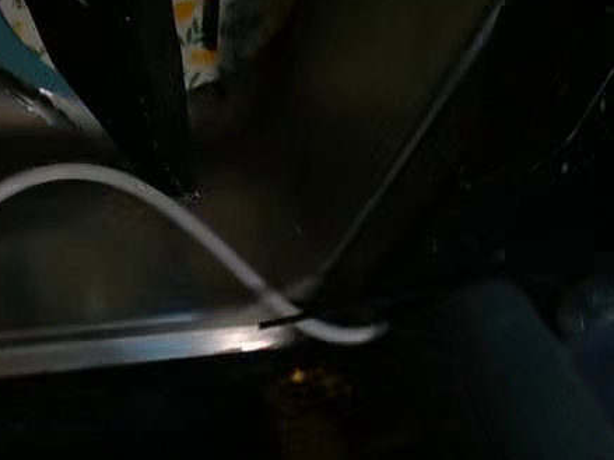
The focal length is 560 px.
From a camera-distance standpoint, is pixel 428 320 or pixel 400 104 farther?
pixel 428 320

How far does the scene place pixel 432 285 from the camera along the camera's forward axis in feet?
1.22

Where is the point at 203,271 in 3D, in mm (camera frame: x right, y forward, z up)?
(-74, 390, -30)

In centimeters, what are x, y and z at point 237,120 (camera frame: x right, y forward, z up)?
(-5.5, 44.0, 8.6)

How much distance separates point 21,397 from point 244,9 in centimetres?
29.9

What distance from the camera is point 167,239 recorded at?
39.5 cm

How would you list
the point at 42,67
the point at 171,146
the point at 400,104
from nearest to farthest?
1. the point at 171,146
2. the point at 400,104
3. the point at 42,67

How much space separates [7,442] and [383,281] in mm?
280

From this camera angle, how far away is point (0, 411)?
0.34 m

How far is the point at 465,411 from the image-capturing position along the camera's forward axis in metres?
0.34

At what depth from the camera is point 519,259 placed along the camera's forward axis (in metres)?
0.38

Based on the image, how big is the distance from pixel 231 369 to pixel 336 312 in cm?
9.2

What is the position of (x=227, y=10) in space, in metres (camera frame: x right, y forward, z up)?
(-0.055, 0.383, 0.149)

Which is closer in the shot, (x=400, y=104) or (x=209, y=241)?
(x=400, y=104)

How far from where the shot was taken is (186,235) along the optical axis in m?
0.40

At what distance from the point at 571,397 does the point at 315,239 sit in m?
0.19

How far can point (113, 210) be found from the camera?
1.301 feet

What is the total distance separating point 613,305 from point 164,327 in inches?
14.91

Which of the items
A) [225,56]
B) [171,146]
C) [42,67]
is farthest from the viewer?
[225,56]

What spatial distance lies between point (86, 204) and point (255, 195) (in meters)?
0.12

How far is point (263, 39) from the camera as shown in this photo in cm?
40.7

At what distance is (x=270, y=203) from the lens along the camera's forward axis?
1.302 feet

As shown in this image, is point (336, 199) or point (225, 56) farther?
point (225, 56)
